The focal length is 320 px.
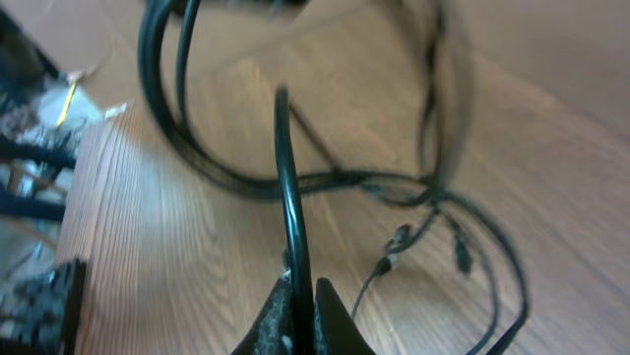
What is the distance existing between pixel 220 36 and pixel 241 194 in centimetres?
43.3

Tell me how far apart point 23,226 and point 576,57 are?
7.199ft

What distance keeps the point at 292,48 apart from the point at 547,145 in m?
0.550

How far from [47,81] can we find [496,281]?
13.233ft

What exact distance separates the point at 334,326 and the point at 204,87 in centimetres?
74.7

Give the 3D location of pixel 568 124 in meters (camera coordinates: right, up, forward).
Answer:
(0.355, 0.071, 0.439)

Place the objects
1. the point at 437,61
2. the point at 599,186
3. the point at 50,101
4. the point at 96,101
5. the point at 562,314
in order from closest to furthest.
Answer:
the point at 562,314, the point at 599,186, the point at 437,61, the point at 96,101, the point at 50,101

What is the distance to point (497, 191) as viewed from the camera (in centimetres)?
39.9

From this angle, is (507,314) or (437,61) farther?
(437,61)

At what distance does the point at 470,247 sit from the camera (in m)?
0.364

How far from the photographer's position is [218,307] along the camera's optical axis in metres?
0.387

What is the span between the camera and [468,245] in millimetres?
366

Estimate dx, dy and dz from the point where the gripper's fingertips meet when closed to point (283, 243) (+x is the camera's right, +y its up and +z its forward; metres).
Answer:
(-0.038, -0.054, 0.329)

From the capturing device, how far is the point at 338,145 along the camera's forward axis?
0.514 meters

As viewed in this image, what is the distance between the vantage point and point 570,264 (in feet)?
1.077

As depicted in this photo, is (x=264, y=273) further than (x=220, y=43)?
No

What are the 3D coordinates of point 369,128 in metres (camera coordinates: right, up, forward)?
(0.094, 0.077, 0.522)

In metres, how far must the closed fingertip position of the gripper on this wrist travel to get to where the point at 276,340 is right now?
0.036

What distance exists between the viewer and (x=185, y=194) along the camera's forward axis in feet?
1.715

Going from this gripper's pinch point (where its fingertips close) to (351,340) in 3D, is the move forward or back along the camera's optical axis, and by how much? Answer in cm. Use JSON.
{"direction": "back", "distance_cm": 3.5}

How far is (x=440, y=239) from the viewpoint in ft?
1.239

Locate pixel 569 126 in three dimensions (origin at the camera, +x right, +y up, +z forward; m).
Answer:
(0.355, 0.068, 0.436)

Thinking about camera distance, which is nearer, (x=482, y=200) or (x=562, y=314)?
(x=562, y=314)

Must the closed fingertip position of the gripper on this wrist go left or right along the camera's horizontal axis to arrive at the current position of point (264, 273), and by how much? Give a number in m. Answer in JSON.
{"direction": "left", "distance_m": 0.060}

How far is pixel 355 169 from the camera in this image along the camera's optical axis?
474 mm

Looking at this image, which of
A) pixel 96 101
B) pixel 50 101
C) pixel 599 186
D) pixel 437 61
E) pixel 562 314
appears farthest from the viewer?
pixel 50 101

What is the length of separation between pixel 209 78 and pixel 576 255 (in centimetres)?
73.7
